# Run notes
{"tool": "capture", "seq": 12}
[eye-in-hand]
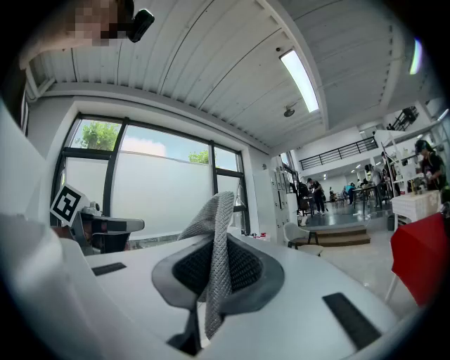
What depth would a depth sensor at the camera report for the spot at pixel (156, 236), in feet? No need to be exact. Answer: 4
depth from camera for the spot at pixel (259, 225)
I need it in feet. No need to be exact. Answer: 7
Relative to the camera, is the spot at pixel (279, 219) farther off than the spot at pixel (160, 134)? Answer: Yep
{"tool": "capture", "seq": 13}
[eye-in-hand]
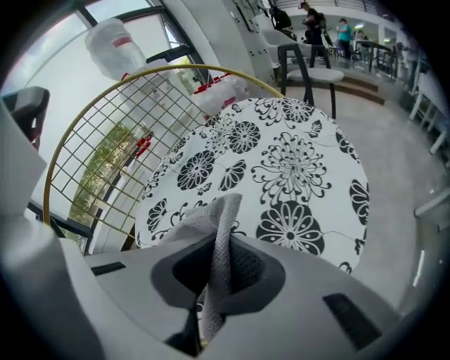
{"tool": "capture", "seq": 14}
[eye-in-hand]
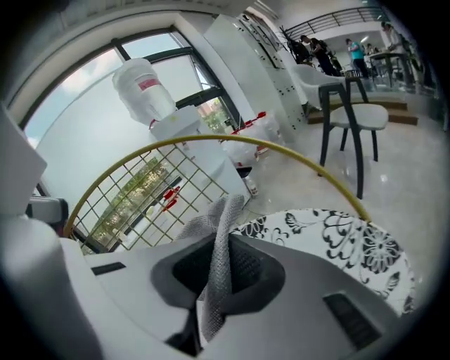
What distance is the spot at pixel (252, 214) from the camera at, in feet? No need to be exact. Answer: 3
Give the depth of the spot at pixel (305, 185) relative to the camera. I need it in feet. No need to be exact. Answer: 2
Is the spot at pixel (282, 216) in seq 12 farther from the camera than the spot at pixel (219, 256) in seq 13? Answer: Yep
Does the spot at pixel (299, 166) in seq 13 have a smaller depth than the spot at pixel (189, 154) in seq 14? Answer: Yep
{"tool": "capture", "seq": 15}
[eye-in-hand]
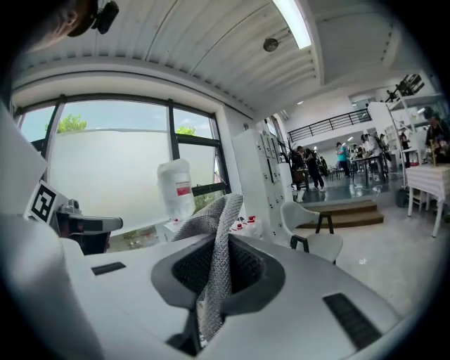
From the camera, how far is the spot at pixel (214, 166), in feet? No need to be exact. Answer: 6
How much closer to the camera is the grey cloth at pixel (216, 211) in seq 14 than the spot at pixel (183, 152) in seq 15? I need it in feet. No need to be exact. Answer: 5
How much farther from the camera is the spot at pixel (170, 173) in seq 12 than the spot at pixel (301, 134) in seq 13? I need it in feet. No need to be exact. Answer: 5
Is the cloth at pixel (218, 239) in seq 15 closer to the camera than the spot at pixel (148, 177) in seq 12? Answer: Yep
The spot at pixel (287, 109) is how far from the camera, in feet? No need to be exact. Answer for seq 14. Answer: 3
